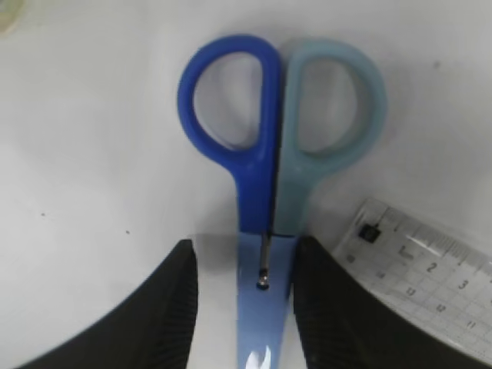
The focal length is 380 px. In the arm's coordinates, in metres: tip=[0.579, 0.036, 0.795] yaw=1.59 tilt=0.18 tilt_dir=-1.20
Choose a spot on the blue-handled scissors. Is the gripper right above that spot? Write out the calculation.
Blue-handled scissors: pixel (269, 192)
Where the gripper would land: (244, 249)
Offset right in the image ≈ 0.007 m
Offset up in the image ≈ 0.024 m
Image right, in the arm's axes = (cos(yaw), sin(yaw)) = (cos(1.59), sin(1.59)) = (-0.019, 1.000)
Image up, in the arm's axes = (-sin(yaw), cos(yaw)) = (-1.000, -0.019)
Move = offset right × image right + offset up × image up = 0.007 × (-0.019, 1.000) + 0.024 × (-1.000, -0.019) = (-0.024, 0.007) m
Target = tip + move = (0.579, 0.036) + (-0.024, 0.007) = (0.555, 0.043) m
Distance to move = √((-0.024)² + 0.007²) = 0.025 m
Lined up (within 0.02 m)? 0.025 ≥ 0.02, so no
